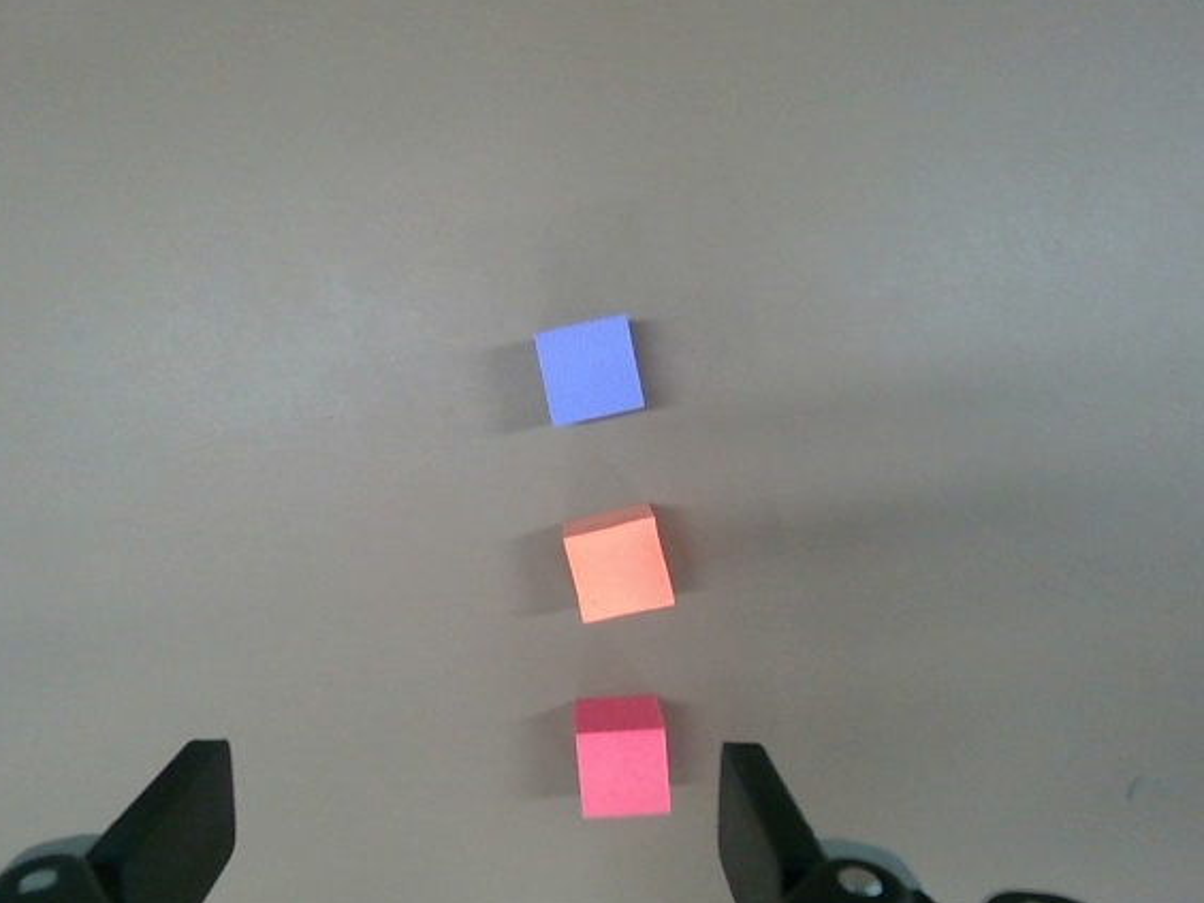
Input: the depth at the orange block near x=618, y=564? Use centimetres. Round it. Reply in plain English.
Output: The camera is separated from the orange block near x=618, y=564 by 54 centimetres.
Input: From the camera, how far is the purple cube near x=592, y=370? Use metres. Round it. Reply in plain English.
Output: The purple cube near x=592, y=370 lies at roughly 0.53 metres from the camera.
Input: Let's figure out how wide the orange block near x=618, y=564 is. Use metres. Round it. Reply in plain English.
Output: The width of the orange block near x=618, y=564 is 0.06 metres.
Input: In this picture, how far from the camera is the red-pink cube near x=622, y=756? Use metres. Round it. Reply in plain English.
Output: The distance between the lens and the red-pink cube near x=622, y=756 is 0.57 metres.
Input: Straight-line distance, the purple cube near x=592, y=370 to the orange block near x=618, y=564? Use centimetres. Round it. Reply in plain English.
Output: The distance of the purple cube near x=592, y=370 from the orange block near x=618, y=564 is about 13 centimetres.
